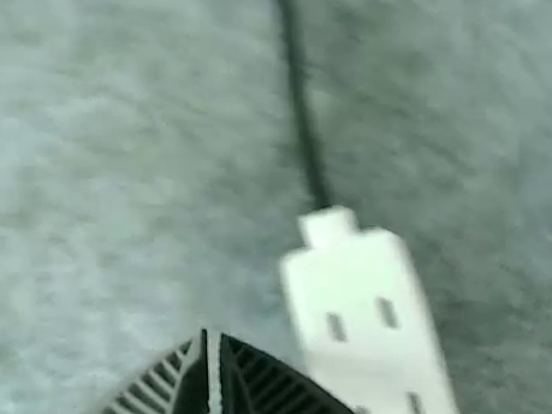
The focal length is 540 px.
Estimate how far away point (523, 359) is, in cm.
13.6
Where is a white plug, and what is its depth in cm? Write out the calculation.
Pixel: (361, 319)
Edges: (304, 350), (428, 311)
Apparent size = √((428 − 304)² + (350 − 311)²) = 130 px
Actual size ≈ 2.9 cm
Depth = focal length × actual size / apparent size = 540 × 2.9 / 130 = 12.0 cm
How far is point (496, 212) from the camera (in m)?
0.135
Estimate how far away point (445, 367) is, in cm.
13.8
